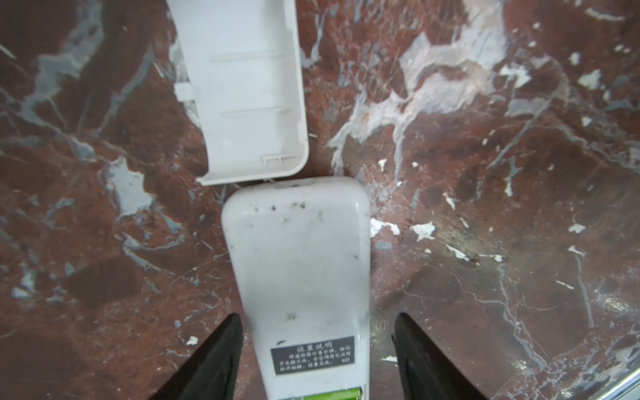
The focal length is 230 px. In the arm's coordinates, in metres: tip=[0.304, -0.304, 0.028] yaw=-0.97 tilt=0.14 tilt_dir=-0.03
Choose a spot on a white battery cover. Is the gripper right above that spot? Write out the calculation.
White battery cover: at (249, 87)
Spot straight below the gripper: (317, 327)
Gap right in the image ≈ -0.021 m
Gap up in the image ≈ 0.087 m
Image right, in the arm's axes = (cos(yaw), sin(yaw)) = (cos(-0.97), sin(-0.97)) = (0.565, -0.825)
Image up, in the arm's axes = (-sin(yaw), cos(yaw)) = (0.825, 0.565)
Move = gap right × image right + gap up × image up = -0.021 × (0.565, -0.825) + 0.087 × (0.825, 0.565) = (0.060, 0.066) m
New position = tip + move = (0.304, -0.304) + (0.060, 0.066) = (0.364, -0.238) m
Length of the move = √(0.060² + 0.066²) = 0.089 m
Lined up (within 0.02 m)? 0.089 ≥ 0.02, so no
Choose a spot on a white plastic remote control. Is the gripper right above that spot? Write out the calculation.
White plastic remote control: at (297, 270)
Spot straight below the gripper: (317, 327)
Gap right in the image ≈ -0.007 m
Gap up in the image ≈ 0.028 m
Image right, in the arm's axes = (cos(yaw), sin(yaw)) = (cos(-0.97), sin(-0.97)) = (0.565, -0.825)
Image up, in the arm's axes = (-sin(yaw), cos(yaw)) = (0.825, 0.565)
Move = gap right × image right + gap up × image up = -0.007 × (0.565, -0.825) + 0.028 × (0.825, 0.565) = (0.019, 0.022) m
New position = tip + move = (0.304, -0.304) + (0.019, 0.022) = (0.323, -0.282) m
Length of the move = √(0.019² + 0.022²) = 0.029 m
Lined up (within 0.02 m)? 0.029 ≥ 0.02, so no
